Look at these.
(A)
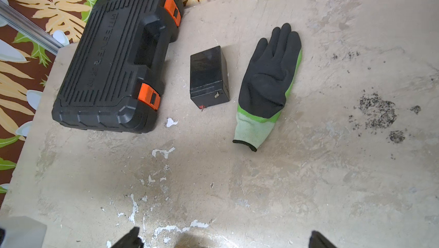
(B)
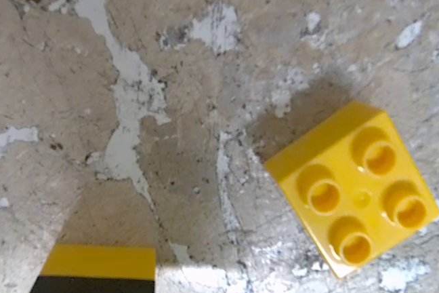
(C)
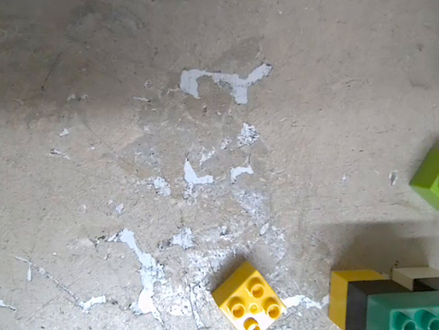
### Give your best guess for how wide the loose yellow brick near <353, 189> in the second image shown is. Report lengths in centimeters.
3.1

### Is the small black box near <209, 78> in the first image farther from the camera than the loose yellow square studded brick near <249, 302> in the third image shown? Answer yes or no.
Yes

